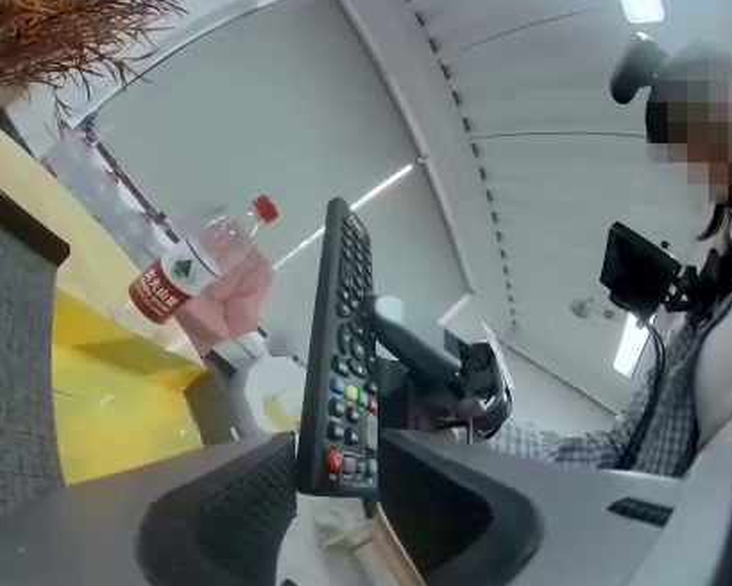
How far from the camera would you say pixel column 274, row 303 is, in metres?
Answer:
2.197 metres
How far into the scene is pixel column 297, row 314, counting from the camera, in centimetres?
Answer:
233.0 centimetres
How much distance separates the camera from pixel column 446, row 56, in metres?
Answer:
1.766 metres
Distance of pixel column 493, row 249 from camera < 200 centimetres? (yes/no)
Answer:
no
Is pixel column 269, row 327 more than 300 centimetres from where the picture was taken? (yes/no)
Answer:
no
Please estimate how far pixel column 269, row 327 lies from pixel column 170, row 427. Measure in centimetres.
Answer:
212.6 centimetres
